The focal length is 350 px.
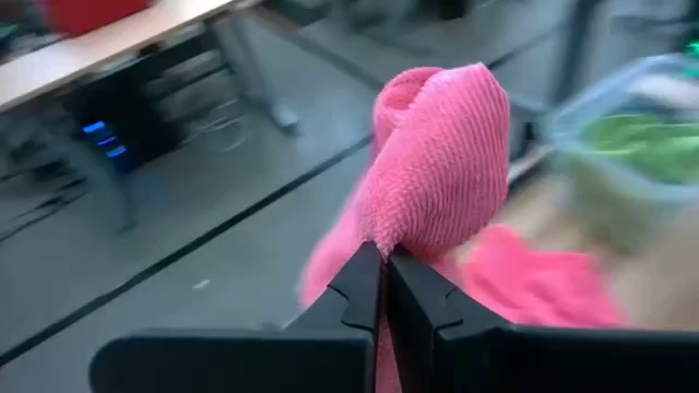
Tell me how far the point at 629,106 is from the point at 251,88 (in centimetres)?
250.3

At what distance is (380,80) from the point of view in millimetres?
2732

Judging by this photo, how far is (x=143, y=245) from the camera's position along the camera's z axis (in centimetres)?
201.5

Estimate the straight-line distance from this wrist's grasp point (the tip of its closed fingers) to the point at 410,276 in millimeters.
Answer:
30

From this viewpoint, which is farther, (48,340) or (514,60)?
(514,60)

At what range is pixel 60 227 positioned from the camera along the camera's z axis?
2.30 m

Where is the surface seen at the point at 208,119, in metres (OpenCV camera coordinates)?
(-1.119, -0.624, 2.745)

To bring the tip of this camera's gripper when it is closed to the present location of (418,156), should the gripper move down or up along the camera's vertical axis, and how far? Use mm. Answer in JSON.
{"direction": "up", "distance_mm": 32}

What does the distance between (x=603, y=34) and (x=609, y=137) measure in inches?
105.08

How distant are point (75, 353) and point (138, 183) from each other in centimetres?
118.1

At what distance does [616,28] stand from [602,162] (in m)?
2.87

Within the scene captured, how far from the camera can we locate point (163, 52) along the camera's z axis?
2.17 m

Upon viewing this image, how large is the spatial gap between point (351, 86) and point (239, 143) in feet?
3.12

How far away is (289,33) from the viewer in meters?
3.77

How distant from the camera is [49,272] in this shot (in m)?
2.04

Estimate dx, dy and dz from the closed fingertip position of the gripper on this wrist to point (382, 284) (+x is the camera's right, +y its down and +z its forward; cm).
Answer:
(-0.2, 0.2, -2.1)

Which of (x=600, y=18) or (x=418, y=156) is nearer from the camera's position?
(x=418, y=156)

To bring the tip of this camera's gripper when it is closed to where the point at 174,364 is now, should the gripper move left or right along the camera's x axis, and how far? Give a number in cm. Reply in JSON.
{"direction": "left", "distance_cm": 2.8}

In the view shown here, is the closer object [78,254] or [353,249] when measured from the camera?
[353,249]

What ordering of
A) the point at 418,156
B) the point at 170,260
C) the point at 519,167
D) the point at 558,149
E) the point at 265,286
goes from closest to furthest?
1. the point at 418,156
2. the point at 558,149
3. the point at 519,167
4. the point at 265,286
5. the point at 170,260

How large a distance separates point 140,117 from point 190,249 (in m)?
1.03

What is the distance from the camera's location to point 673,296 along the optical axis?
436 millimetres

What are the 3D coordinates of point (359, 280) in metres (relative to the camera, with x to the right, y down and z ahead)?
(0.002, 0.018, 0.077)

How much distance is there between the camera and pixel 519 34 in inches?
108.75

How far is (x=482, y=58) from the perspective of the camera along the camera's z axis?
8.643 ft

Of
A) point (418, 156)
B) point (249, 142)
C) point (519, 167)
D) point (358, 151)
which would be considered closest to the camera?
point (418, 156)

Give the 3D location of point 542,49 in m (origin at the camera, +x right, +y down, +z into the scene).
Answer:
(1.379, -1.085, 2.535)
